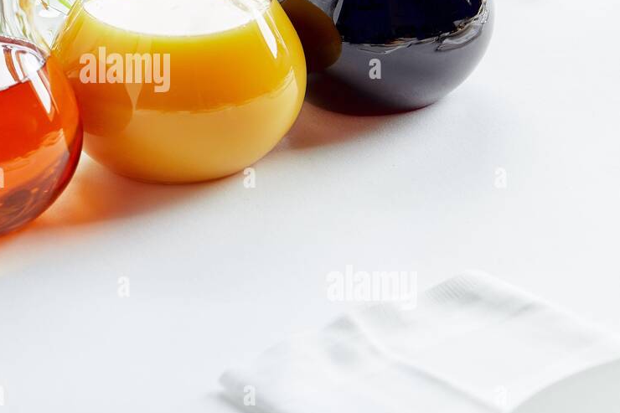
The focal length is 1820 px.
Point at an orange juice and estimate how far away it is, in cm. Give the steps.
Pixel: (183, 77)
Edges: (65, 70), (305, 85)
Apparent span = sqrt((305 - 65)^2 + (85 - 70)^2) = 240 px
Physical span ≈ 13.2 cm
Distance = focal length * physical span / apparent span = 1820 * 13.2 / 240 = 100.1 cm
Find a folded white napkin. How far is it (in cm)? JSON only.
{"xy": [420, 363], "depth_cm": 87.9}
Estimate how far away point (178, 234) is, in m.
0.986
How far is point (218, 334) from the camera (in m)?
0.910
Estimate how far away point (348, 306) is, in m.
0.923
